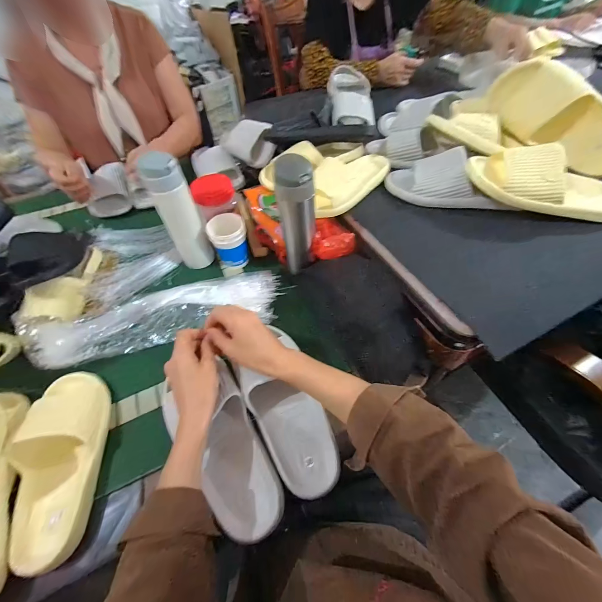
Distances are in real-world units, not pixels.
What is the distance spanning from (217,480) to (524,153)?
68.5cm

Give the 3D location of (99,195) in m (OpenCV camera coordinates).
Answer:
(-0.531, -0.279, 0.727)

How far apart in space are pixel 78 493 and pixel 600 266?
0.898m

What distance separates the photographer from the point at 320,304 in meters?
0.490

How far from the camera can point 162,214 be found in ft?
1.690

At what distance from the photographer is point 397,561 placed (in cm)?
31.1

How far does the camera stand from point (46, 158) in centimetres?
80.2

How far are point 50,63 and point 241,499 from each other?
1.226 meters

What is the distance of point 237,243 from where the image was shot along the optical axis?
542 mm

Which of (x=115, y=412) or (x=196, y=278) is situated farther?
(x=196, y=278)

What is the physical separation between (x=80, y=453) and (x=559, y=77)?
0.957 metres

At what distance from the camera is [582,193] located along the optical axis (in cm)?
48.9

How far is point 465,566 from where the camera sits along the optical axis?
217mm

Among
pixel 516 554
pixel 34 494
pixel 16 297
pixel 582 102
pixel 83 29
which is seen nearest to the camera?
pixel 516 554

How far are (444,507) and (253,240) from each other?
0.568m

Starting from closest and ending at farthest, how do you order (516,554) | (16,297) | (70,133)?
(516,554), (16,297), (70,133)

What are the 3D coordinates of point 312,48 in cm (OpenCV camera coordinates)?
(3.8, -85.9, 93.9)

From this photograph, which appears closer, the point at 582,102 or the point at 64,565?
the point at 64,565

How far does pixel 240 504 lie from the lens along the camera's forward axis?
0.339 m

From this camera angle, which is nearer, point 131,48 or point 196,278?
point 196,278

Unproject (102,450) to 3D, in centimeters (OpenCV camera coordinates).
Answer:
(-28.2, 21.2, 39.2)

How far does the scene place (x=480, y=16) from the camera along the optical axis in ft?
2.960

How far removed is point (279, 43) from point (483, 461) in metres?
1.668
